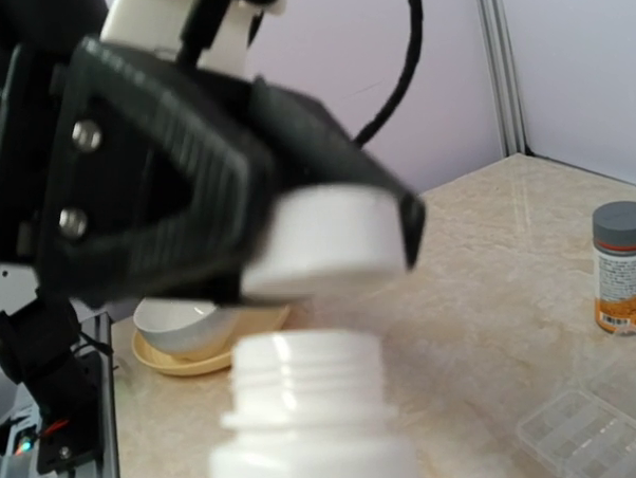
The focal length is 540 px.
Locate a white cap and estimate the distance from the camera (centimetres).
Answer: column 335, row 250, 8.1 cm
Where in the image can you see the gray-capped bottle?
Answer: column 621, row 269
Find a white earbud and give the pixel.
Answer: Not in this picture.
